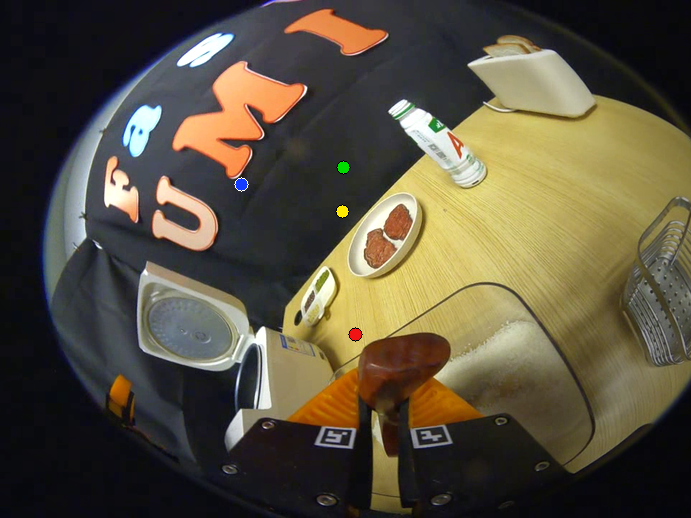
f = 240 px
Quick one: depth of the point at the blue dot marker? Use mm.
around 621 millimetres

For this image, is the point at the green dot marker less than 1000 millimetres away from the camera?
yes

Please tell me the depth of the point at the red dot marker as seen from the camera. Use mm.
around 401 millimetres

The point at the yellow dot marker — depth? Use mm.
around 710 millimetres

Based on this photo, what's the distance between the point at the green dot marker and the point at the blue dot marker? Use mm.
around 314 millimetres

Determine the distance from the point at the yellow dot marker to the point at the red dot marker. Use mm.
around 447 millimetres

